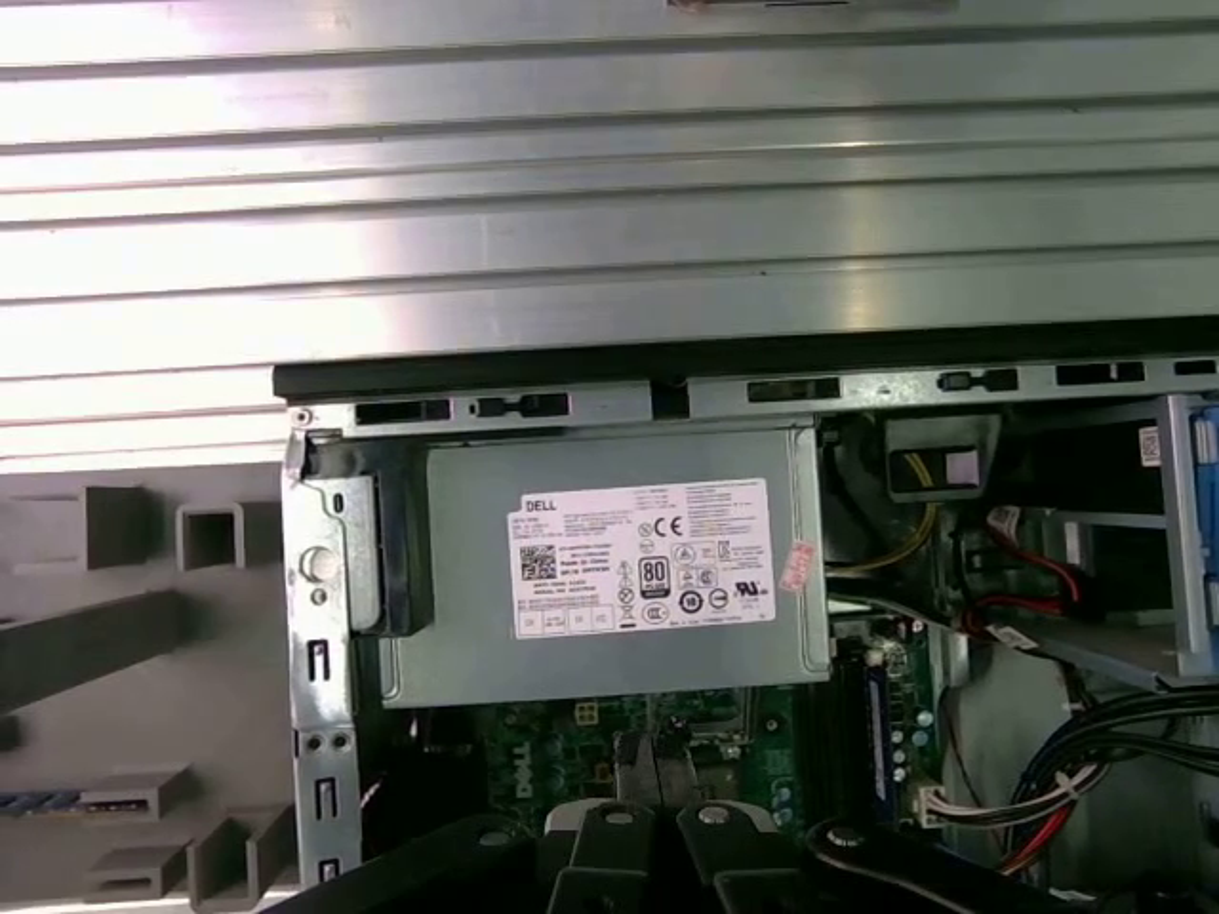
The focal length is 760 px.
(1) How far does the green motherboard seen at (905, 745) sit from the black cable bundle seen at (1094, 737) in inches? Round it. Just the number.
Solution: 3
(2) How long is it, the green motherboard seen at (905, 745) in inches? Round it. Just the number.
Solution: 4
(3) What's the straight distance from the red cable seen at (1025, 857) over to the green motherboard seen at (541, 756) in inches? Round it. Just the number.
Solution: 8
